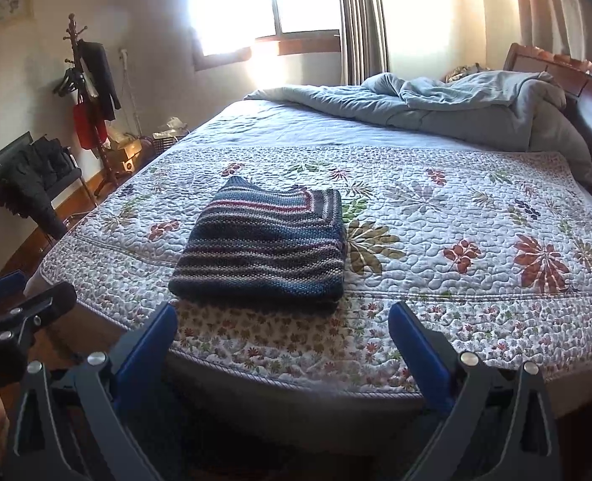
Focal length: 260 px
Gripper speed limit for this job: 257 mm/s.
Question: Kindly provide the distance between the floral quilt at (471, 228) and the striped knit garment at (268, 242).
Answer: 0.415 m.

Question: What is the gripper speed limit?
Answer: 257 mm/s

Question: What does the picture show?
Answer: A folded striped knit garment lies on a bed with a floral quilt, with gripper jaws in the foreground and a coat rack by the wall.

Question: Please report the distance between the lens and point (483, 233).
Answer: 0.429 m.

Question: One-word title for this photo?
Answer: Bedroom

